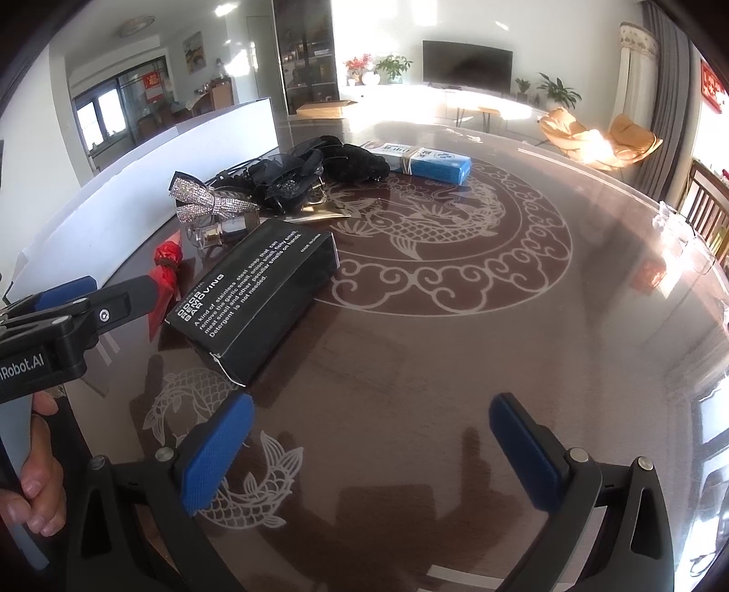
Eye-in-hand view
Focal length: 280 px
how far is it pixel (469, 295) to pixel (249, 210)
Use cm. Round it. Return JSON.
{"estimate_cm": 20}
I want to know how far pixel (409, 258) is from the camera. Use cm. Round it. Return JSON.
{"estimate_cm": 20}
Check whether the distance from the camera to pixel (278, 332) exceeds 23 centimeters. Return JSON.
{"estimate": false}
